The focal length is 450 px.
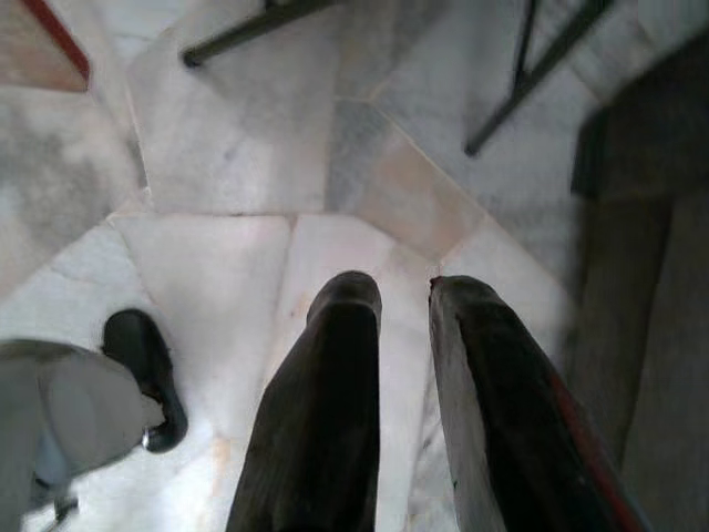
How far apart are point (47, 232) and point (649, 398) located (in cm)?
76.1

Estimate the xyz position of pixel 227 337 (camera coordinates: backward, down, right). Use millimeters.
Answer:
(-617, 114, -183)

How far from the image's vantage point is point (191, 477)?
609mm

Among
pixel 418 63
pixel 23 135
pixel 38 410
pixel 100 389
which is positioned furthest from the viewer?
pixel 418 63

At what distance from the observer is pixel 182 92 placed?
597 millimetres

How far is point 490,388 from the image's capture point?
62mm

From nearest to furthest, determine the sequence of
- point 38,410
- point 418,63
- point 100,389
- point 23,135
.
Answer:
point 38,410
point 100,389
point 23,135
point 418,63

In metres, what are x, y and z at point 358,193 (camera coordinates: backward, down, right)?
(-0.649, -0.091, -0.001)

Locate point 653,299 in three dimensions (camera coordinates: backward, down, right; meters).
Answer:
(-0.536, 0.054, 0.355)

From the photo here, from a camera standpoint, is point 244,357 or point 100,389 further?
point 244,357

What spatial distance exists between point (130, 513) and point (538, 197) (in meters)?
0.75

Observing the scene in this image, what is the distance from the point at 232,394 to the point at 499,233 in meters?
0.47

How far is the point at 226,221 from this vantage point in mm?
612

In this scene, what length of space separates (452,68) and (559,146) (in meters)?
0.22

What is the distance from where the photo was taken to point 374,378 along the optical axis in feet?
0.22

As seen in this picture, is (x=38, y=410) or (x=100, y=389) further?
(x=100, y=389)

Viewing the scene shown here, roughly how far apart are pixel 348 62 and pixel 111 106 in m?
0.33

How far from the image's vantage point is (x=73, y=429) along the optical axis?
267mm

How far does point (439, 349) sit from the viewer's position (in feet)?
0.30

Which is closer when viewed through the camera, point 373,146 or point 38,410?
point 38,410

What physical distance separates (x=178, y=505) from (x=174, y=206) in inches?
16.20

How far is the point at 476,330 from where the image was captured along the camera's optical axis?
0.233ft

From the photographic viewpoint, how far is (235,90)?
2.005 feet
